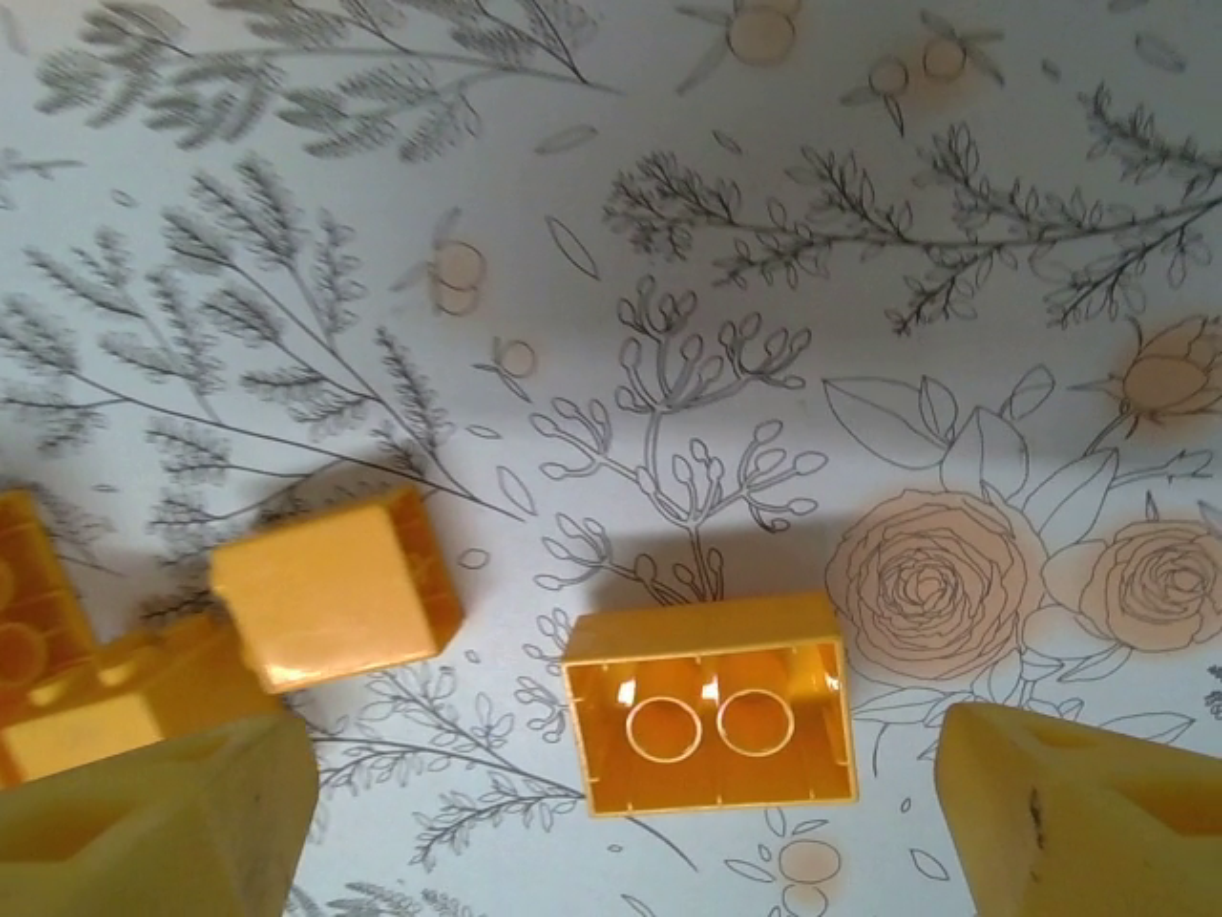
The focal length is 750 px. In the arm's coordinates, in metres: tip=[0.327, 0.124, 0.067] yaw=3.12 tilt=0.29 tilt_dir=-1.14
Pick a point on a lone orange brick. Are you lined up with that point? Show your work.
Lone orange brick: pixel (707, 703)
Going straight down, the gripper lands at: (651, 619)
Offset right in the picture ≈ 0.009 m
Offset up in the picture ≈ -0.017 m
Picture right, in the arm's axes = (cos(yaw), sin(yaw)) = (cos(3.12), sin(3.12)) = (-1.000, 0.022)
Picture up, in the arm's axes = (-sin(yaw), cos(yaw)) = (-0.022, -1.000)
Move = offset right * picture right + offset up * picture up = 0.009 * (-1.000, 0.022) + (-0.017) * (-0.022, -1.000) = (-0.009, 0.017) m
Goal = tip + move = (0.327, 0.124) + (-0.009, 0.017) = (0.318, 0.141) m
Length of the move = sqrt((-0.009)^2 + 0.017^2) = 0.019 m
Lined up (within 0.02 m)? 0.019 < 0.02, so yes
